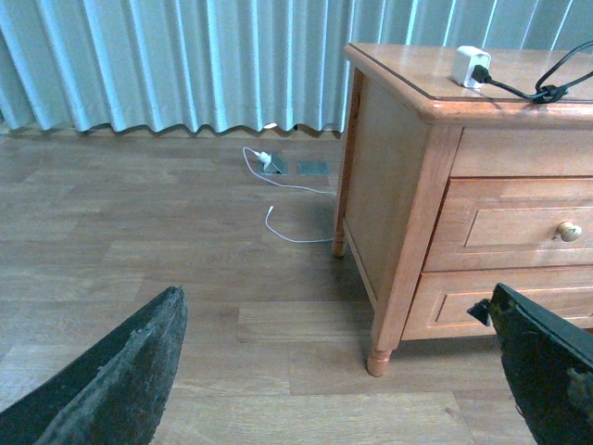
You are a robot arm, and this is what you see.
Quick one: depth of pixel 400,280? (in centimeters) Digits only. 53.1
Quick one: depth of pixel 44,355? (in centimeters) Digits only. 70.7
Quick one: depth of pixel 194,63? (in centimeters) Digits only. 150.7
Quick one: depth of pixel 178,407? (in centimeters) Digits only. 62.6
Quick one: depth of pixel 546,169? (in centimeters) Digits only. 44.9
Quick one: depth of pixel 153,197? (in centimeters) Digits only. 121.5
